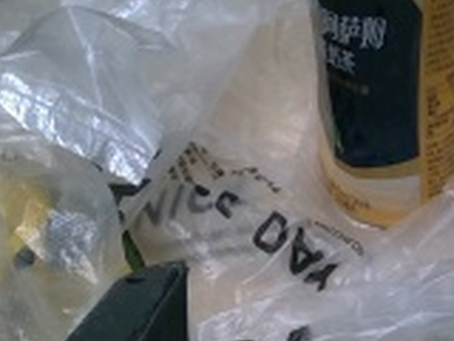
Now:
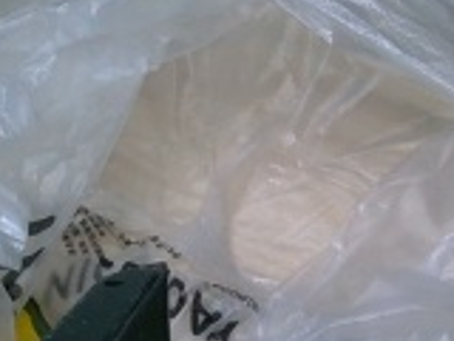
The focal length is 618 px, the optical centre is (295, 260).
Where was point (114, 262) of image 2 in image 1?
[211, 191]
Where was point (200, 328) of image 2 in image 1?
[298, 267]
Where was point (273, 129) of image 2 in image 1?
hidden
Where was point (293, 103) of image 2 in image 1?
hidden
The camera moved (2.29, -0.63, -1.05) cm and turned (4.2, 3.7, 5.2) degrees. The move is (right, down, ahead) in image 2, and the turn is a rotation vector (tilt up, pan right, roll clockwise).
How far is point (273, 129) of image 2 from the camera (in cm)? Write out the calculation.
Match in image 1: hidden, so can't triangulate
Depth by eye: about 28.7 cm
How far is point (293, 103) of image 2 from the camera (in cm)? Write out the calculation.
Match in image 1: hidden, so can't triangulate
Depth by eye: about 29.2 cm
